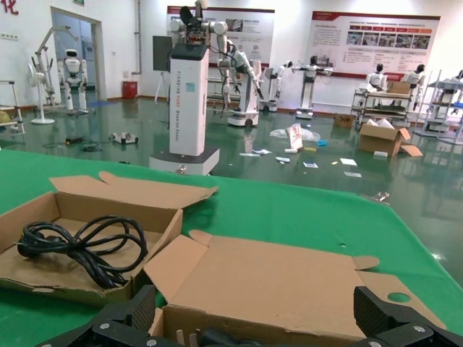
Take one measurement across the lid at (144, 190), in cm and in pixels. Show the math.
Physical size ≈ 30.6 cm
Opposite edges: (52, 178), (202, 199)
Apparent size = √((202 - 52)² + (199 - 178)²) = 151 px
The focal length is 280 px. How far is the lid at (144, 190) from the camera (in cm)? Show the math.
Depth = focal length × physical size / apparent size = 280 × 30.6 / 151 = 56.7 cm
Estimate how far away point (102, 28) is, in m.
6.022
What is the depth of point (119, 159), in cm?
336.1
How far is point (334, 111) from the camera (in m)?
6.665
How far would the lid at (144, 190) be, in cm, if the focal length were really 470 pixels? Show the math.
Depth = focal length × physical size / apparent size = 470 × 30.6 / 151 = 95.2 cm
